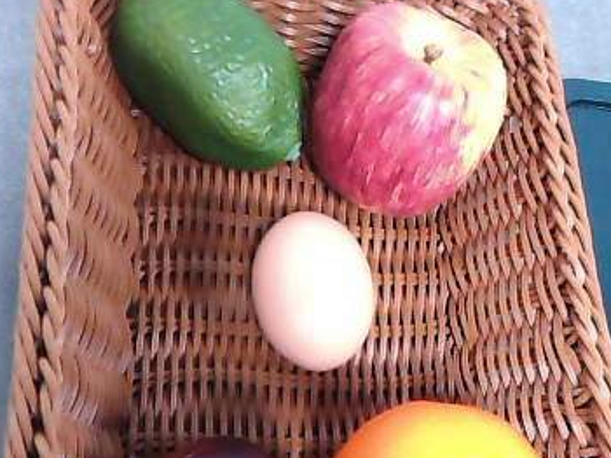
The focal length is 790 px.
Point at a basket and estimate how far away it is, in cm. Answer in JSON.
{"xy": [144, 357], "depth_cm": 28.8}
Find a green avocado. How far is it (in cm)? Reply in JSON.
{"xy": [203, 62], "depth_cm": 27.9}
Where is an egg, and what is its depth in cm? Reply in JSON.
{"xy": [311, 275], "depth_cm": 27.6}
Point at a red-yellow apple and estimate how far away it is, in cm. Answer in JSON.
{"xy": [412, 86], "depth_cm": 27.3}
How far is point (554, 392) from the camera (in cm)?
28.5
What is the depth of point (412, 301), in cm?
32.9
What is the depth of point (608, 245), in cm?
37.6
